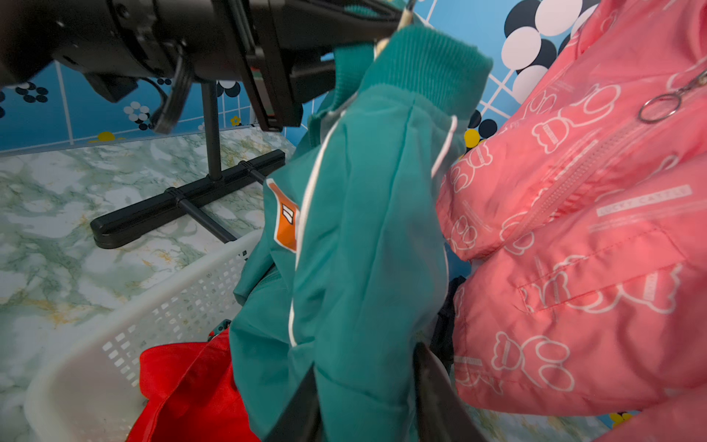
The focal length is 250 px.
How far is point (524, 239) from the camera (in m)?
0.23
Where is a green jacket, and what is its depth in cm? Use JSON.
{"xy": [352, 289], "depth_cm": 7.7}
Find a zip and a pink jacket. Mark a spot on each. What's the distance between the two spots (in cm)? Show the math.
Zip: at (590, 163), depth ≈ 20.9 cm
Pink jacket: at (575, 200), depth ≈ 22.3 cm
Difference across the image ≈ 2.9 cm
Depth difference = 22.3 - 20.9 = 1.4 cm
Straight-line distance = √(difference across the image² + depth difference²) = √(2.9² + 1.4²) = 3.2 cm
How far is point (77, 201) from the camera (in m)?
0.41
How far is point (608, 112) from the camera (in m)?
0.20
